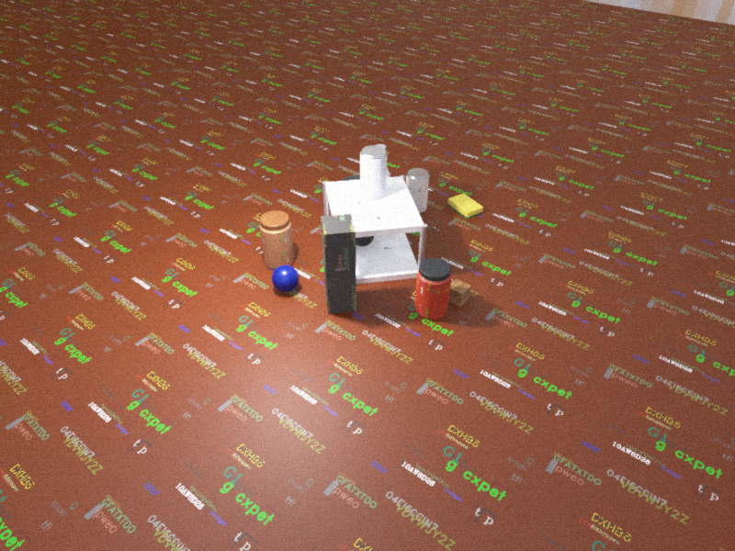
Quick one: the sponge at (465, 206) or the ball at (285, 278), which is farther out from the camera? Use a full sentence. -> For the ball at (285, 278) versus the sponge at (465, 206), the deeper object is the sponge.
I'm checking: the can at (418, 187) further than 4 metres from the camera? (yes/no) -> no
In this picture, how far from the camera is the box at (339, 263) in m? Use a full sentence. -> Along the camera's viewing axis, the box at (339, 263) is 1.24 metres out.
is the spot at pixel (286, 203) closer than 2.6 metres to the camera
(yes/no) -> yes
Of the spot at pixel (324, 229) and the spot at pixel (358, 452), which has the smaller depth? Use a full sentence. -> Depth-wise, of the spot at pixel (324, 229) and the spot at pixel (358, 452), the nearer is the spot at pixel (358, 452).
Compute the norm of the vector from the spot at pixel (610, 446) to the ball at (285, 278). Give it in m. Use a full sentence. -> The distance from the spot at pixel (610, 446) to the ball at (285, 278) is 0.78 metres.
From where this photo was taken, how far away is the spot at pixel (329, 218) in m? Use a full sentence. -> The camera's distance to the spot at pixel (329, 218) comes out to 1.23 metres.
